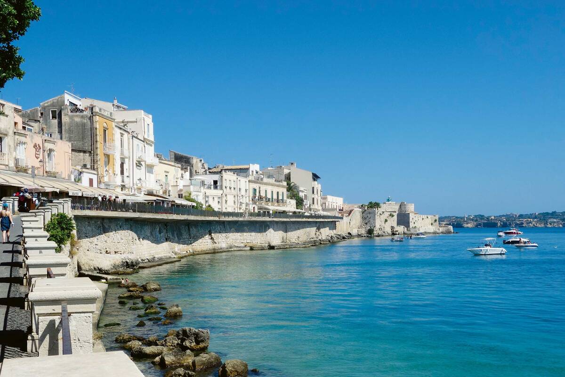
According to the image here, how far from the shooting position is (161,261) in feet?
143

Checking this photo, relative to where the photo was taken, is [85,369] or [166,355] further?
[166,355]

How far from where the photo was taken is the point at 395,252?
73000 mm

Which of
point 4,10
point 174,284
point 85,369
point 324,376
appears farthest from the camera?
point 174,284

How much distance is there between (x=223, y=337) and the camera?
1961 centimetres

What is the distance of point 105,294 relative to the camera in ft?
85.8

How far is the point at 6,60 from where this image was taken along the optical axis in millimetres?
13516

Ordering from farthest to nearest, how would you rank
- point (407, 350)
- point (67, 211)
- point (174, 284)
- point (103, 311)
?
point (174, 284), point (67, 211), point (103, 311), point (407, 350)

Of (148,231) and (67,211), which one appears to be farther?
(148,231)

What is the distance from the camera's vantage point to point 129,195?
42.9m

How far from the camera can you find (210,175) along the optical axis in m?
72.0

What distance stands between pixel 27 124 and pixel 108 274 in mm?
15768

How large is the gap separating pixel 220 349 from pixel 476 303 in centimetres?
1789

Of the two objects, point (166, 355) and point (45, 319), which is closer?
point (45, 319)

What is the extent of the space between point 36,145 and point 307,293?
21.8 m

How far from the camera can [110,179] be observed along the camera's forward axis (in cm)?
4447

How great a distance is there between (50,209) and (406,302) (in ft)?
66.1

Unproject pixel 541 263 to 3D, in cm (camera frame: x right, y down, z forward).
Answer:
(2932, 851, 5606)

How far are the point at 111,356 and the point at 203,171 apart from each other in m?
76.5

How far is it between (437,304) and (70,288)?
26.1 meters

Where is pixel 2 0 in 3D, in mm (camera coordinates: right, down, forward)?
(-6889, -4610, 12156)

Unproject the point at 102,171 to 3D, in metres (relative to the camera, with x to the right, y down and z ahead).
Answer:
(-15.86, -1.48, 43.69)

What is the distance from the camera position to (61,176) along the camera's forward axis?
38125 millimetres
